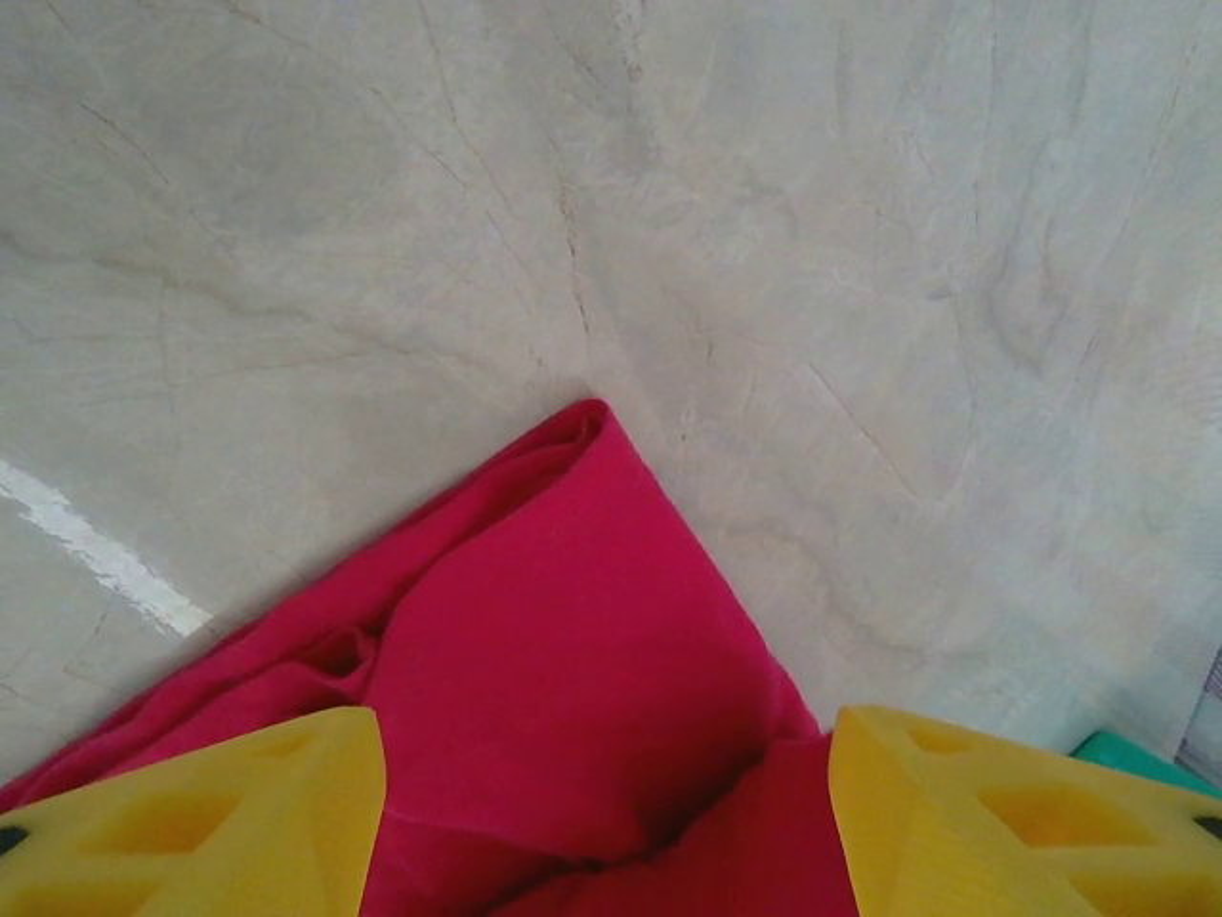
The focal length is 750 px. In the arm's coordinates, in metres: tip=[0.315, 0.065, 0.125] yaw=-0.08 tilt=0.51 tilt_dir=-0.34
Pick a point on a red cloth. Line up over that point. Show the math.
Red cloth: pixel (604, 749)
Spot straight below the gripper: (379, 390)
Gap right in the image ~ 0.048 m
Gap up in the image ~ -0.144 m
Image right, in the arm's axes = (cos(yaw), sin(yaw)) = (cos(-0.08), sin(-0.08)) = (0.997, -0.080)
Image up, in the arm's axes = (-sin(yaw), cos(yaw)) = (0.080, 0.997)
Move = gap right * image right + gap up * image up = 0.048 * (0.997, -0.080) + (-0.144) * (0.080, 0.997) = (0.036, -0.147) m
Target = tip + move = (0.315, 0.065) + (0.036, -0.147) = (0.351, -0.082) m
Distance to move = sqrt(0.036**2 + (-0.147)**2) = 0.151 m
Lined up before moving (within 0.02 m)? 0.151 >= 0.02, so no
